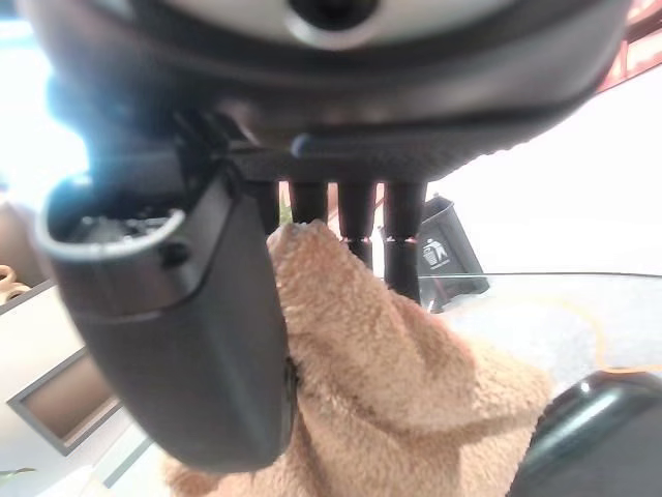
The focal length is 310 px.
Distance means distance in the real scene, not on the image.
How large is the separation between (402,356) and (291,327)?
0.03 metres

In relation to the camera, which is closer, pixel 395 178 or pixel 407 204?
pixel 395 178

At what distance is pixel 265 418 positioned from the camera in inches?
2.53

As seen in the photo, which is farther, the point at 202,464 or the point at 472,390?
the point at 472,390

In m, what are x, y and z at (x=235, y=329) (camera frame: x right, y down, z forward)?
(-0.016, 0.013, 0.054)

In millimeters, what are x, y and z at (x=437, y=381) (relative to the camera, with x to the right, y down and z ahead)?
(29, 33, 84)

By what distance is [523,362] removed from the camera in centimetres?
9.3

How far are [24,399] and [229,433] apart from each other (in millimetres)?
1615

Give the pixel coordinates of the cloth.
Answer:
(383,384)

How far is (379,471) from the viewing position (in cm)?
8.1

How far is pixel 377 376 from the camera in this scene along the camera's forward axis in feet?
0.27

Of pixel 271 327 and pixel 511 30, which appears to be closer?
pixel 511 30

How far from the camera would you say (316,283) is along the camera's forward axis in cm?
8.1

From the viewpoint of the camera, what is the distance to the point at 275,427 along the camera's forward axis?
0.07 metres

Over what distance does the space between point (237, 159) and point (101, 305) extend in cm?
3.4

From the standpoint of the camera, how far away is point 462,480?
0.269 feet

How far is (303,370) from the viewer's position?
82 millimetres

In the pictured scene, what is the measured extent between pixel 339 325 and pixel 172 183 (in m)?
0.05
